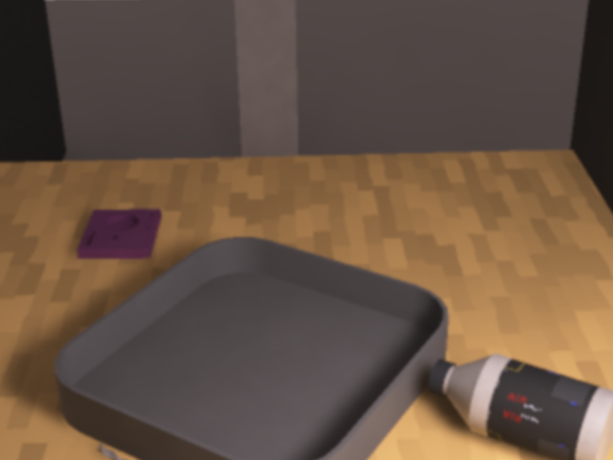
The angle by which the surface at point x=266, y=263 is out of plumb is 0 deg.
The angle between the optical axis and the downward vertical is 61 deg.
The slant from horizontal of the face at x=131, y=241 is 1 deg.
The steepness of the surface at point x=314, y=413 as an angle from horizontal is 0 deg.
